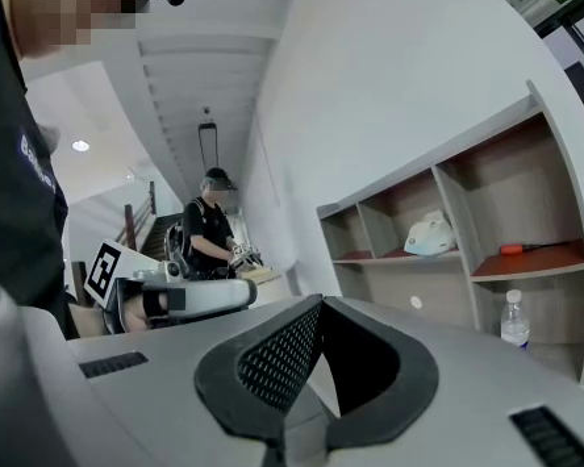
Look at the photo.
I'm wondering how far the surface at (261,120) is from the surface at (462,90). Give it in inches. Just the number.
78.9

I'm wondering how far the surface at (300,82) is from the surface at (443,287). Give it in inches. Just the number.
52.3

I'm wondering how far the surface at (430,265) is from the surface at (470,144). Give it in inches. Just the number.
16.5

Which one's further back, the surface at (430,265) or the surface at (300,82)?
surface at (300,82)

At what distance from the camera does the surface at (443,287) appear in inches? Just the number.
20.8

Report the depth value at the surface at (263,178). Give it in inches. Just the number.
88.5

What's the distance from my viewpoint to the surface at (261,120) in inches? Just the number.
76.2

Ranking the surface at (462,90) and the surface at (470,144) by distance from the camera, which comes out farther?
surface at (462,90)

